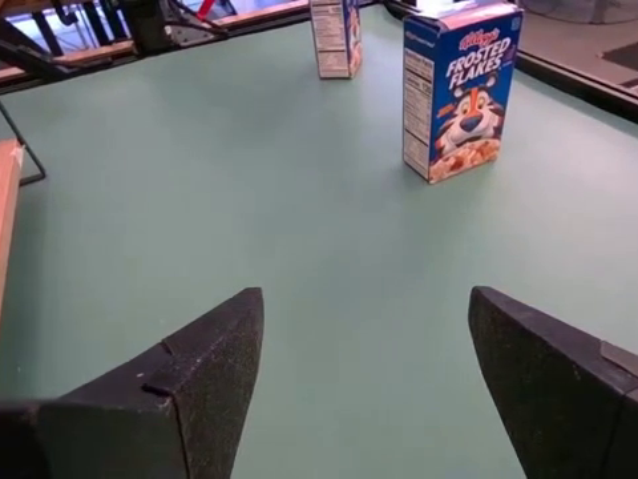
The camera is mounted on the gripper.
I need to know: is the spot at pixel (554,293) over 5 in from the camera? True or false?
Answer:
True.
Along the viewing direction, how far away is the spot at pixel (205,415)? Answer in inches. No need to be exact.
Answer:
About 3 in.
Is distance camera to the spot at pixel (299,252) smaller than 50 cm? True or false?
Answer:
True.
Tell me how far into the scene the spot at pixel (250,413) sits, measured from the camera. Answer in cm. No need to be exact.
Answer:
About 24 cm.
